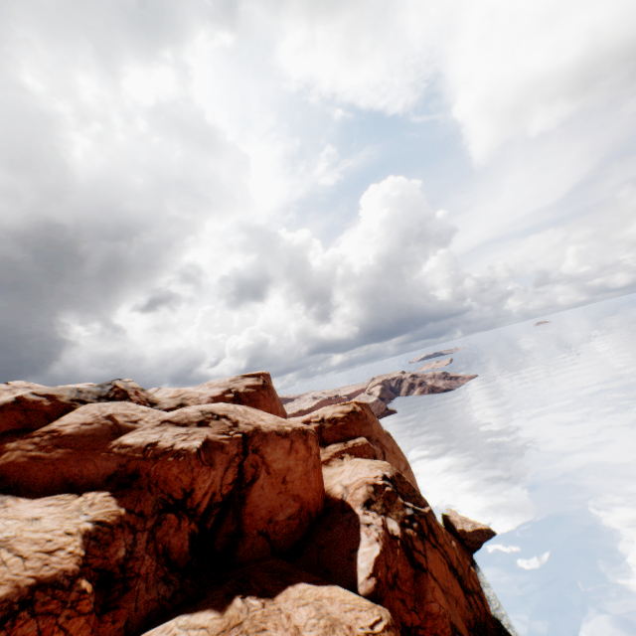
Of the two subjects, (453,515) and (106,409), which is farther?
(453,515)

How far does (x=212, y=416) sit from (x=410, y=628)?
1985 centimetres

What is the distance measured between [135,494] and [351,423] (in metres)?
32.6

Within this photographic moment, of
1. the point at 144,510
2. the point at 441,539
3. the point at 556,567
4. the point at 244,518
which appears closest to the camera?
the point at 144,510

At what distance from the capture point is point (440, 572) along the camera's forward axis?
24.4 m

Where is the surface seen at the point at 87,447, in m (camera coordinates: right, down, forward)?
(-15.72, 8.86, 21.73)

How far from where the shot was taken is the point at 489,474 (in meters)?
56.2

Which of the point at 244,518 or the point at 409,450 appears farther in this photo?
the point at 409,450

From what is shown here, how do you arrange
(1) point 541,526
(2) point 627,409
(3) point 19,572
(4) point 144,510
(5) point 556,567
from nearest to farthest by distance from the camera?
(3) point 19,572
(4) point 144,510
(5) point 556,567
(1) point 541,526
(2) point 627,409

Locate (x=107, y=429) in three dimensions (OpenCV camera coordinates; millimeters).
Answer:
(-15305, 8141, 23156)

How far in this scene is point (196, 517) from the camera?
69.1 ft

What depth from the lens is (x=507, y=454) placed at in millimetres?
61781

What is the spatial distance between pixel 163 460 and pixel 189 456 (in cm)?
161

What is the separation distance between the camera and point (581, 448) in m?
55.7

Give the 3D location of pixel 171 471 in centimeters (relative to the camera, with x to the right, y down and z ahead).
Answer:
(-964, 1009, 2091)

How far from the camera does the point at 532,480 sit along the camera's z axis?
165ft

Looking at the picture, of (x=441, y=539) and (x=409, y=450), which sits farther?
(x=409, y=450)

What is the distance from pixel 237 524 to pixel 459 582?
19316 millimetres

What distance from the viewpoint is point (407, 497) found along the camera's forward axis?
3005 cm

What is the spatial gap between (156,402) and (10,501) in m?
12.0

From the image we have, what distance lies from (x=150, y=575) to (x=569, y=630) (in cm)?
3403

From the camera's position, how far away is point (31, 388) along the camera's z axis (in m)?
32.1

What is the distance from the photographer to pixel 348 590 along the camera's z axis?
19.2 metres
